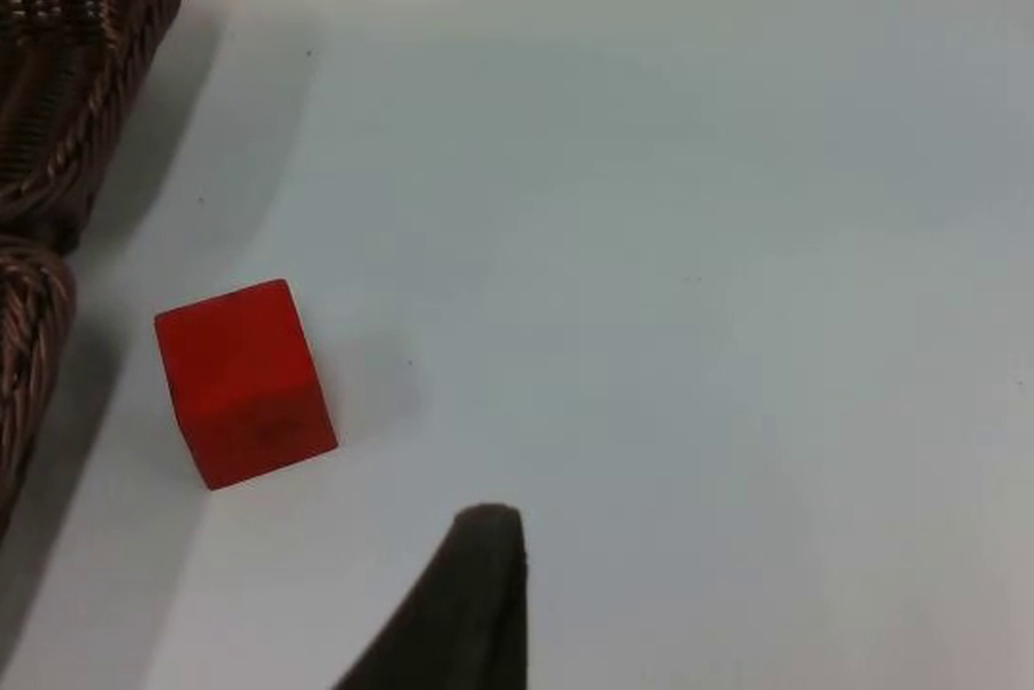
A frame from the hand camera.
grip width for the red cube:
4.8 cm.
